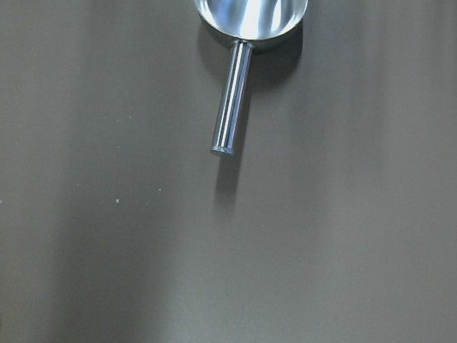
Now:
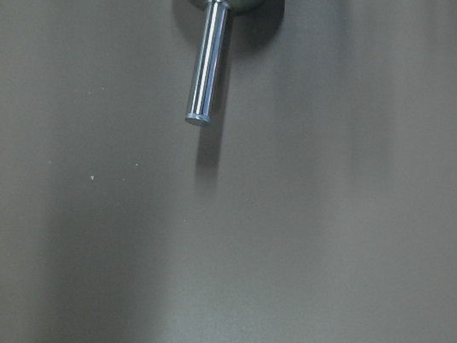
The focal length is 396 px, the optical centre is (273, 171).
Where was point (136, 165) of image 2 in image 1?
[159, 190]
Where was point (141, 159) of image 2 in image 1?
[164, 184]
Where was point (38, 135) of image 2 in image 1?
[68, 158]
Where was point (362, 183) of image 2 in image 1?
[371, 213]
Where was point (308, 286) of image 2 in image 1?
[317, 310]
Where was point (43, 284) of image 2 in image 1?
[66, 301]
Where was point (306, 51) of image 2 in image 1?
[321, 88]
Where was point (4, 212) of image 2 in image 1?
[33, 231]
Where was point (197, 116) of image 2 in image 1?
[222, 149]
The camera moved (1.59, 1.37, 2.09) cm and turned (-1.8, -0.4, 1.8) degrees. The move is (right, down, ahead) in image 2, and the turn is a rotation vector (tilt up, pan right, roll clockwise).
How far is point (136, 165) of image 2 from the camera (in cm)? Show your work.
Match in image 1: (159, 190)
Lens distortion: small
Corrected for the turn = (159, 190) rotated by (1.8, 0.4, -1.8) degrees = (163, 181)
Parallax in x = 163 - 136 = 27 px
Pixels from centre = 163 - 273 = -110 px
Depth = (focal length * move right - pixels from centre * move ahead) / parallax = (396 * 1.59 - (-110) * 2.09) / 27 = (629.64 - (-229.9)) / 27 = 859.54 / 27 = 31.8 cm
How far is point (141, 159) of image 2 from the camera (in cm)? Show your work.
Match in image 1: (164, 184)
Lens distortion: small
Corrected for the turn = (164, 184) rotated by (1.8, 0.4, -1.8) degrees = (167, 175)
Parallax in x = 167 - 141 = 26 px
Pixels from centre = 167 - 273 = -106 px
Depth = (focal length * move right - pixels from centre * move ahead) / parallax = (396 * 1.59 - (-106) * 2.09) / 26 = (629.64 - (-221.54)) / 26 = 851.18 / 26 = 32.7 cm
